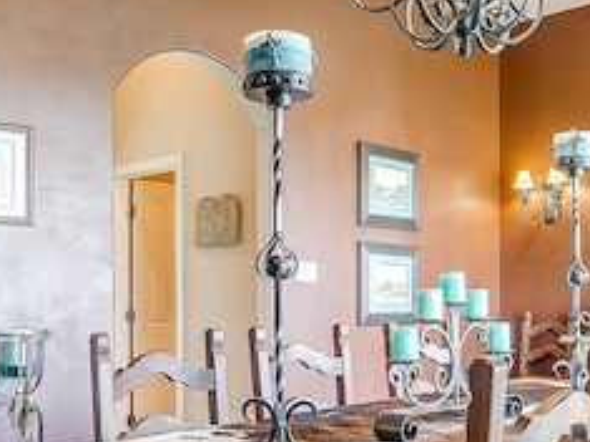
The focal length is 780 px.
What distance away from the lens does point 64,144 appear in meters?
3.48

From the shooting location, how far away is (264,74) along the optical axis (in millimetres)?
1589

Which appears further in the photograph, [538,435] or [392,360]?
[392,360]

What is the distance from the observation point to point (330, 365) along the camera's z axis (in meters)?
2.56

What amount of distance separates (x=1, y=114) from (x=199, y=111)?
2036mm

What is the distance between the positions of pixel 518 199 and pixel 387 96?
1380 millimetres

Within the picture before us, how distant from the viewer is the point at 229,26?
410 cm

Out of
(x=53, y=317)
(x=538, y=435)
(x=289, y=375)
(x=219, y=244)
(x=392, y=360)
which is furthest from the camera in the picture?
(x=219, y=244)

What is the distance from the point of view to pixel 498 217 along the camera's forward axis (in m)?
5.60

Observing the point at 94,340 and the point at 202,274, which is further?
the point at 202,274

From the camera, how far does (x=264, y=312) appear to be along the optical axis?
4443 mm

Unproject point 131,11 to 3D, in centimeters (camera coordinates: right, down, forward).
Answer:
(-69, -91, 373)

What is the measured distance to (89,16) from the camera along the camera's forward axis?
11.8ft

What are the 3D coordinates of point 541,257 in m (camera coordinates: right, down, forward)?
(1.74, 0.25, 5.36)

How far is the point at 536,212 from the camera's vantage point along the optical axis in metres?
5.41

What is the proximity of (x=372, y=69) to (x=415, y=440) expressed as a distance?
3.33 metres

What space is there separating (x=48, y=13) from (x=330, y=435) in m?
2.31

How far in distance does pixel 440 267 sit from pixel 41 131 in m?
2.68

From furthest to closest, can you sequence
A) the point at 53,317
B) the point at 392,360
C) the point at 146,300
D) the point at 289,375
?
the point at 146,300
the point at 289,375
the point at 53,317
the point at 392,360

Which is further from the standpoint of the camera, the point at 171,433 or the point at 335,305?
the point at 335,305

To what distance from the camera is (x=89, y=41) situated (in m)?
3.58

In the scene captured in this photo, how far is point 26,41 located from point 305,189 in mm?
1526

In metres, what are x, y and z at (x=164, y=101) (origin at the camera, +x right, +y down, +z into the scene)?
(-0.84, -0.78, 5.55)
